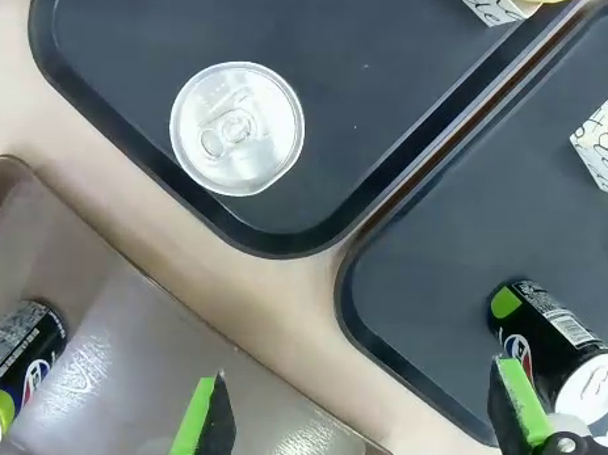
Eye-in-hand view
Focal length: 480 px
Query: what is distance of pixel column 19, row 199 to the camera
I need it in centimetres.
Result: 29.6 centimetres
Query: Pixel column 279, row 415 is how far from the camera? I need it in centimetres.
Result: 35.7 centimetres
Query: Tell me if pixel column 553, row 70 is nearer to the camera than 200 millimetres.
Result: No
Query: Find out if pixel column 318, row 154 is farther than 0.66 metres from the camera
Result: No
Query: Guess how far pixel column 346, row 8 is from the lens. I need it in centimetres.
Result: 26.7 centimetres
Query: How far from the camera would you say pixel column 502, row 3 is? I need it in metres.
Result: 0.226 metres
